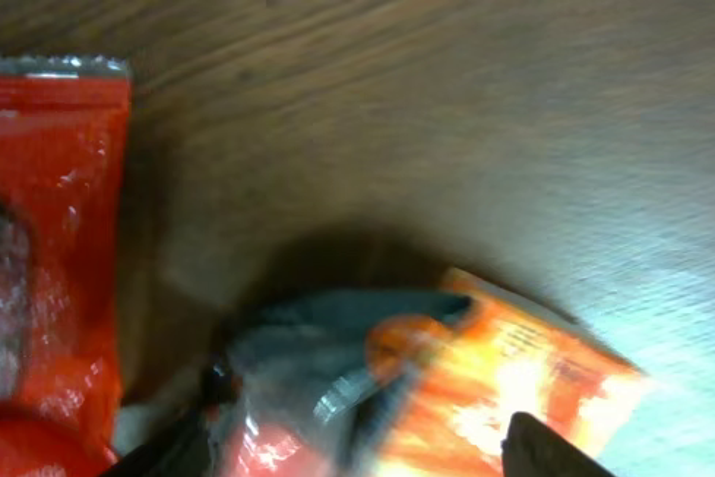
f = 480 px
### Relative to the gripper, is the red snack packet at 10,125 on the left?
yes

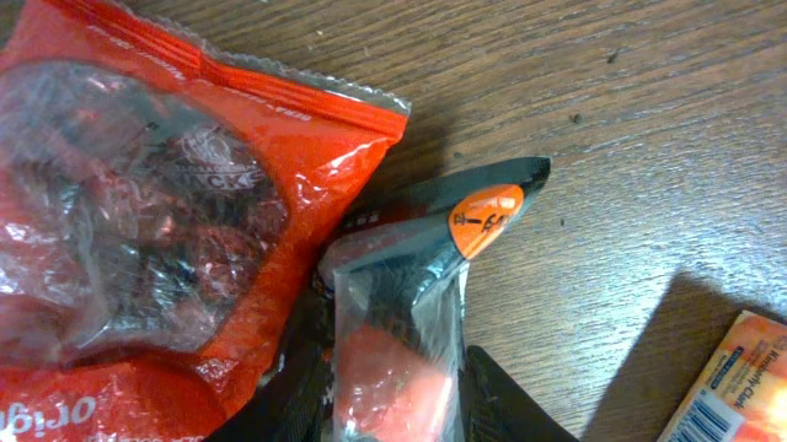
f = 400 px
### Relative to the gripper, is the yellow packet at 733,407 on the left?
no

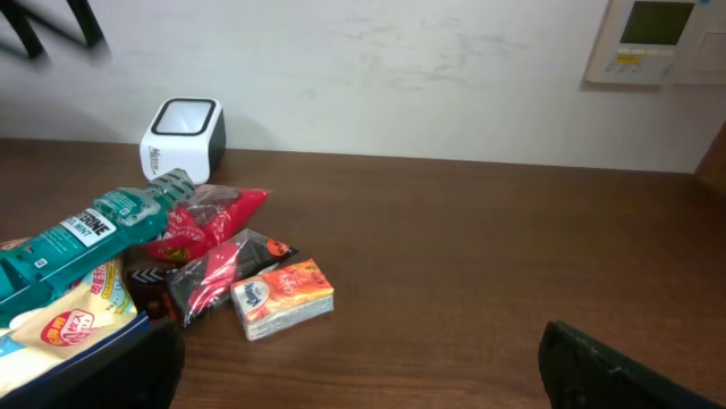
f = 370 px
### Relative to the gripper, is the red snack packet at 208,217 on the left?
yes

